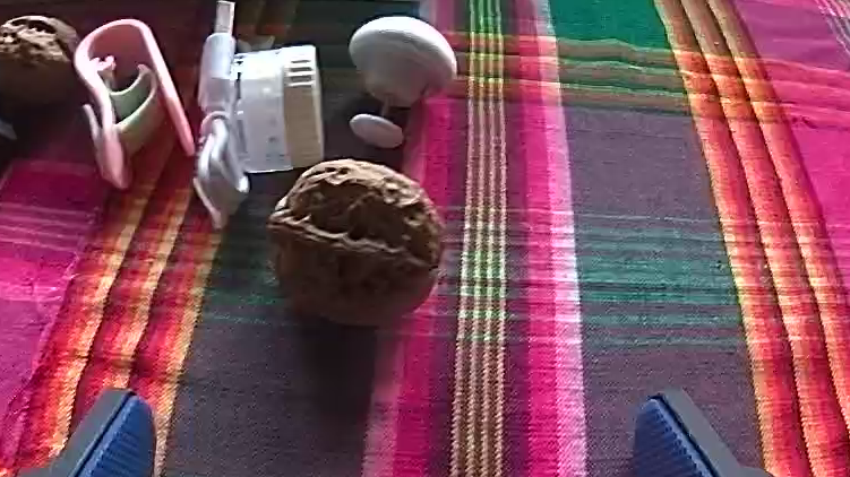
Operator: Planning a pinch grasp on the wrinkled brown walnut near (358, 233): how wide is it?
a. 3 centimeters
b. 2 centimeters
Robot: a
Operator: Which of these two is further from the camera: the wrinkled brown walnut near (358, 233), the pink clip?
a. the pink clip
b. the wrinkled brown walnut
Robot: a
